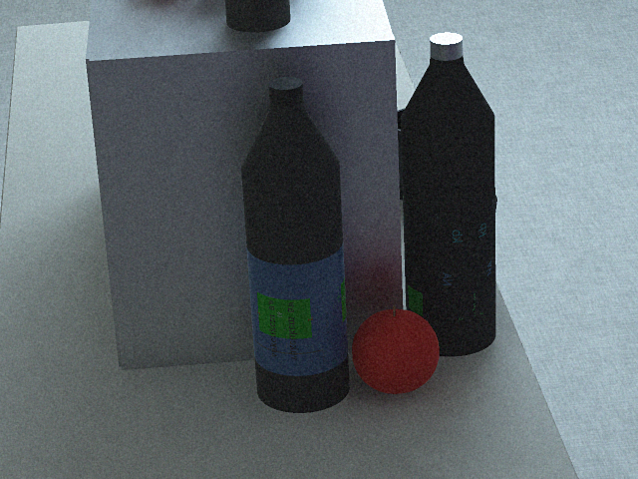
Looking at this photo, what's the depth of the point at column 496, row 185?
Close to 4.24 m.

Looking at this photo, what's the depth of the bottle seen at column 295, row 257?
Approximately 1.69 m.

What's the distance between the bottle seen at column 295, row 257 and the point at column 244, row 0?
Straight line: 0.24 m.

Judge whether the point at column 218, row 100 lies more than 4.1 m away from the camera. Reply YES or NO.
NO

Give the depth of the point at column 600, row 226 relative to the camera.
Its depth is about 4.04 m.

What's the z-distance of the point at column 96, row 67 from the camera?
Depth: 1.71 m.

Tell me the distance between the camera and the point at column 259, row 166.
Roughly 1.67 m.

